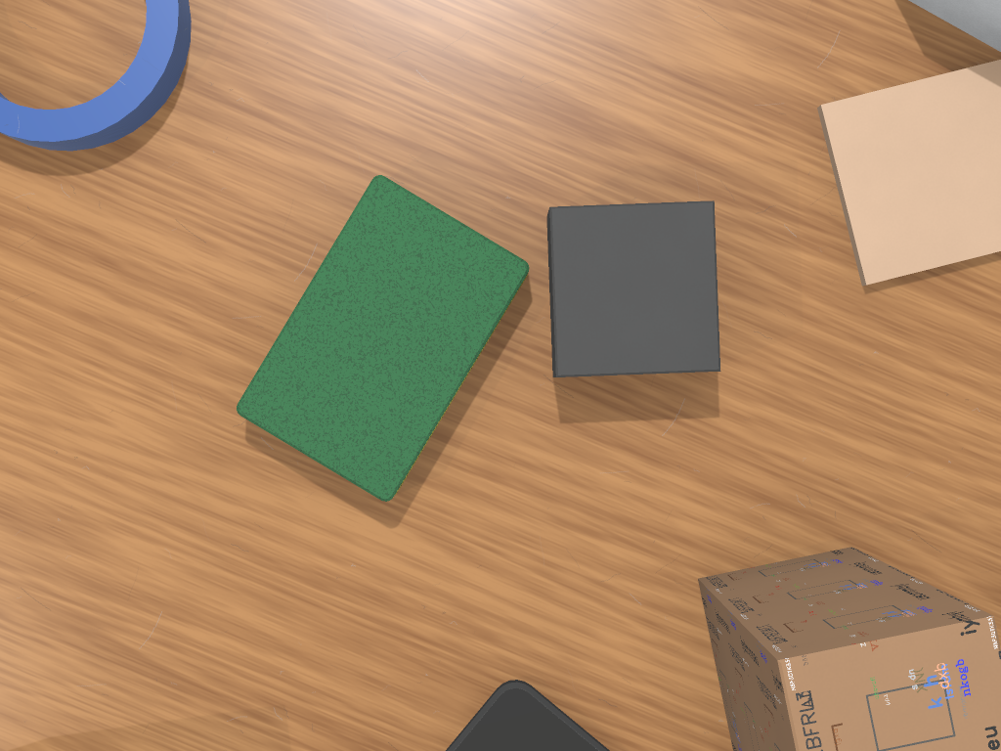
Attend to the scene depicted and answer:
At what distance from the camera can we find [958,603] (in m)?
0.46

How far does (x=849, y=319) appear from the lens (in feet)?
1.99

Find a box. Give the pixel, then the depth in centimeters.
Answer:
(633, 288), 56.8 centimeters

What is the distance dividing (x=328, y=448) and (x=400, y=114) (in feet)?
0.45

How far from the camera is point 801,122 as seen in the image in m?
0.61

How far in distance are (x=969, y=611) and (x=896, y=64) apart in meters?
0.26

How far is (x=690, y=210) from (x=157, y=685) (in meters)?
0.28

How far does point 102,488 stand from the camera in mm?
606

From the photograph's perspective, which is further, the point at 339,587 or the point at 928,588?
the point at 339,587

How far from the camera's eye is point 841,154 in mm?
598

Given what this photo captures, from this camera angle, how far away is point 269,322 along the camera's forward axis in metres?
0.61

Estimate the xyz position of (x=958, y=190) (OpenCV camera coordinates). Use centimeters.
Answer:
(18.3, -7.4, 59.8)

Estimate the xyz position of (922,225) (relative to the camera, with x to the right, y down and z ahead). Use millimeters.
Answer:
(168, -60, 598)

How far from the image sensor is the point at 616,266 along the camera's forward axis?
568 millimetres

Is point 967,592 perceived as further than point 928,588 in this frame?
Yes

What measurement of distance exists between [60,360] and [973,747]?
376mm

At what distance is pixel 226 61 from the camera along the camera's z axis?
606mm

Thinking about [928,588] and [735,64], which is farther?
[735,64]
